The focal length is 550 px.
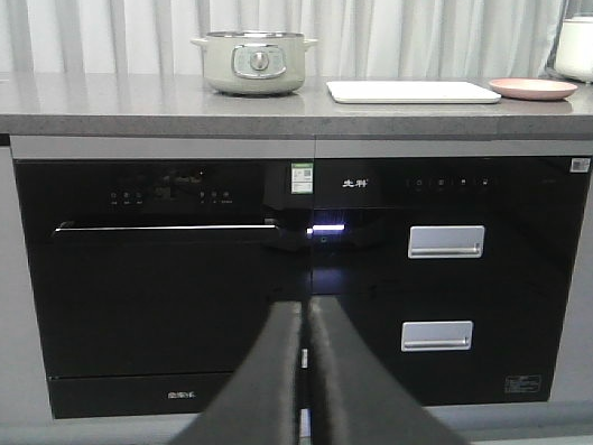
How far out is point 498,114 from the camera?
3.644ft

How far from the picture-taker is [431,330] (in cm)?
129.6

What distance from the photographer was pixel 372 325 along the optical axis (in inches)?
50.46

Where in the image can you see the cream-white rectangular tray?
(414, 91)

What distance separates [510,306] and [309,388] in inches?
50.34

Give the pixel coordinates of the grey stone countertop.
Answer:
(102,103)

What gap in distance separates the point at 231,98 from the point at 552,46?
1.037 m

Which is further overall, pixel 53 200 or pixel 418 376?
pixel 418 376

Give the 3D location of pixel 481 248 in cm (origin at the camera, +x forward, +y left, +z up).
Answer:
(122.5, -40.7, -5.6)

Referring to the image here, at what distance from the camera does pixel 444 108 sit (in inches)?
46.04

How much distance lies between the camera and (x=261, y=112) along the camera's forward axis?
3.610 feet

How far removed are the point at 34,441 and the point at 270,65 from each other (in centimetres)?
103.7

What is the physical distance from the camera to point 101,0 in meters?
1.602

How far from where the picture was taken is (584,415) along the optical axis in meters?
1.421

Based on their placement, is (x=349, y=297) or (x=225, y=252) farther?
(x=349, y=297)

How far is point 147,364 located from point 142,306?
154 mm

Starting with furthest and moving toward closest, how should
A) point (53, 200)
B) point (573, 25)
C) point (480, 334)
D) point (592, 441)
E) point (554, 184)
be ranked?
point (573, 25)
point (592, 441)
point (480, 334)
point (554, 184)
point (53, 200)

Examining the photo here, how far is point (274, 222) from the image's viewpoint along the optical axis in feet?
3.742

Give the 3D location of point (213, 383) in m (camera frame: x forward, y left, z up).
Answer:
(1.283, 0.188, -0.366)
